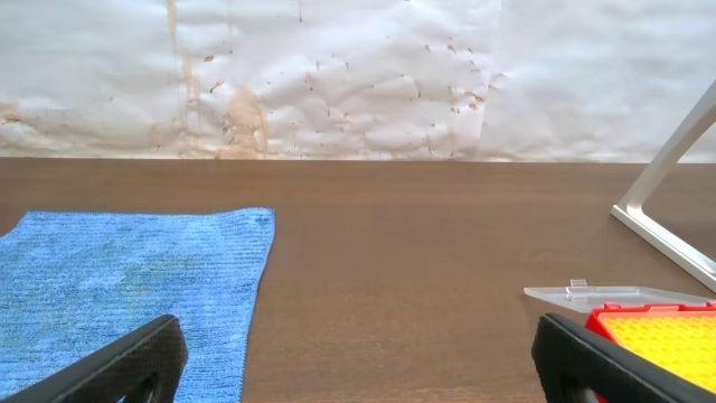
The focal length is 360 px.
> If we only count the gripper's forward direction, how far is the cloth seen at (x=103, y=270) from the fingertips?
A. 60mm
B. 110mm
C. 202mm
C
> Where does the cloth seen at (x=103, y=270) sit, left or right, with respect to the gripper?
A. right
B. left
B
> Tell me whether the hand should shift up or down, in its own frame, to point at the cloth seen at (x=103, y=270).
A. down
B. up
A
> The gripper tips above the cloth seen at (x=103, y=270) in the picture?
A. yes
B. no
B
